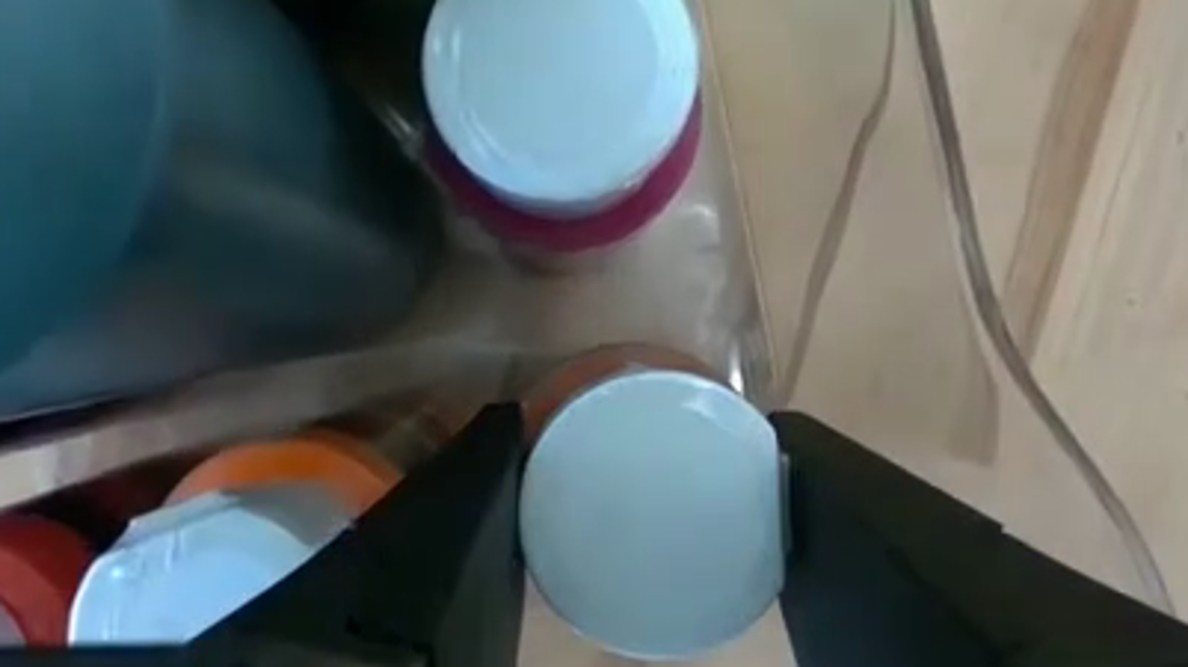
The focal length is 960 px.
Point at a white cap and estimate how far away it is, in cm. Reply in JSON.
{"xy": [561, 34], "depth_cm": 9.1}
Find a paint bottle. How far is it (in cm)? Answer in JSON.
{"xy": [7, 188], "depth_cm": 5.6}
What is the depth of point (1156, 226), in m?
0.195
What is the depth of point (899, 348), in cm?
19.4
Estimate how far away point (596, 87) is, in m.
0.091
